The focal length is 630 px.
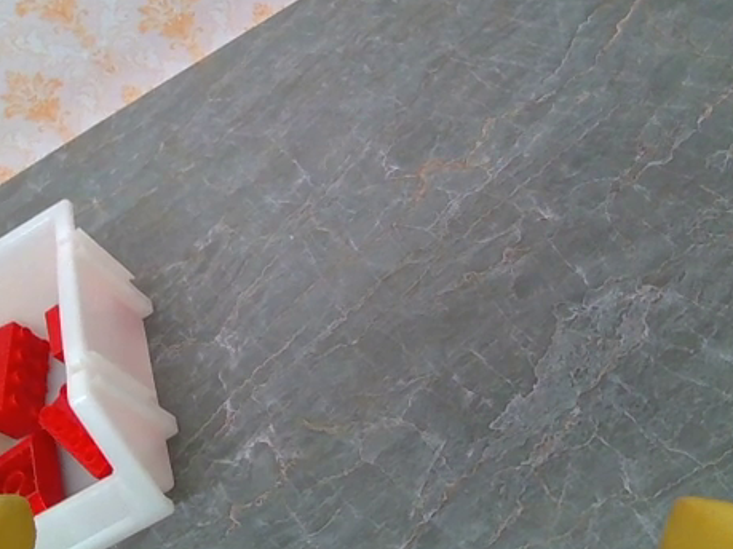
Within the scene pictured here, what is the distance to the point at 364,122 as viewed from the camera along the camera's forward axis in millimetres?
417

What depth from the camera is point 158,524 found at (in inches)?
11.89

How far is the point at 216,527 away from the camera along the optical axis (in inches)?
11.43

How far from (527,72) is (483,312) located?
0.170 m

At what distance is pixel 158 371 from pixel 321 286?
108 mm

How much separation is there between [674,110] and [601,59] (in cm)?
6.2

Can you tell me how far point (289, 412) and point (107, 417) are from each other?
87 mm

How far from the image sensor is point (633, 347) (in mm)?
269

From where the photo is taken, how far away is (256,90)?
1.594 ft

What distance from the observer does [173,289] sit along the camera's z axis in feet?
1.289

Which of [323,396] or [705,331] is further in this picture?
[323,396]

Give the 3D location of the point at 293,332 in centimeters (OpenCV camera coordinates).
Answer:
(-4.0, 3.2, 33.9)

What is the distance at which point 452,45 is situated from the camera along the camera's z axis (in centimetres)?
42.9

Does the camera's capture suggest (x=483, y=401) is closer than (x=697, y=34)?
Yes

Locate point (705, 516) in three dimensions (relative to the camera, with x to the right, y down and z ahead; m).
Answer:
(0.046, 0.033, 0.084)

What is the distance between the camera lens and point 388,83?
0.430 meters

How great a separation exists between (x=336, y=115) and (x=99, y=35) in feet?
0.811

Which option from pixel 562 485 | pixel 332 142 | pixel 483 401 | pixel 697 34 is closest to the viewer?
pixel 562 485

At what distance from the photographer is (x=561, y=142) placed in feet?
1.139

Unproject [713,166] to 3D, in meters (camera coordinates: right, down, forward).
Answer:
(0.166, -0.052, 0.305)

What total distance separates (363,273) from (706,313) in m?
0.167

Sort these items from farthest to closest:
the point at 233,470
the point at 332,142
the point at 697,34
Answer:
the point at 332,142 > the point at 697,34 > the point at 233,470
